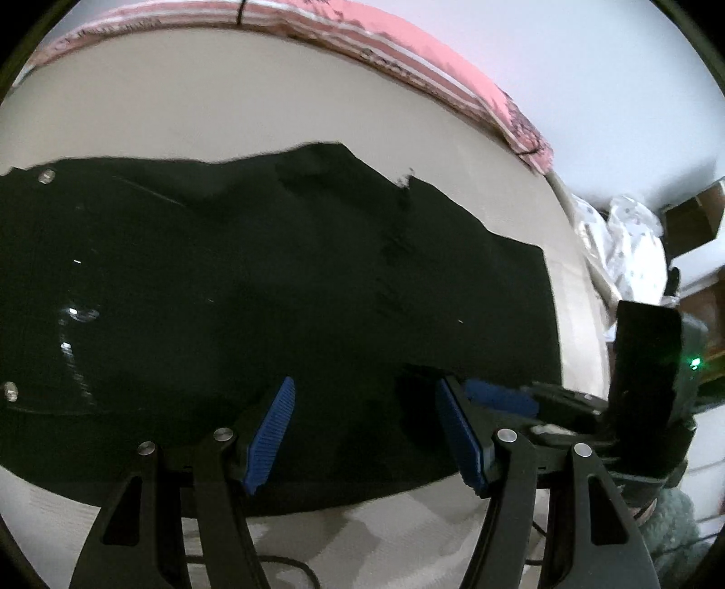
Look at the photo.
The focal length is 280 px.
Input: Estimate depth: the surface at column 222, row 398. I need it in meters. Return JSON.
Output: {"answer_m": 0.121}
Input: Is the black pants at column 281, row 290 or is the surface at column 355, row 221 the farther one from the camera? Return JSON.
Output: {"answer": "surface at column 355, row 221"}
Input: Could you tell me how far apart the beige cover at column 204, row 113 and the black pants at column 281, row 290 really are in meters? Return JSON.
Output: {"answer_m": 0.172}
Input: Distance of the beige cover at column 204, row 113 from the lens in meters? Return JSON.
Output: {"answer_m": 0.160}
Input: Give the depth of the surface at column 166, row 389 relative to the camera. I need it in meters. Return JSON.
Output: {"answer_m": 0.107}
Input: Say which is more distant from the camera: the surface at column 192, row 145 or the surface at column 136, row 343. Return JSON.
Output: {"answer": "surface at column 192, row 145"}
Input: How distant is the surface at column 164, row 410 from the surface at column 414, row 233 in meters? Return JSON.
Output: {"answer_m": 0.212}
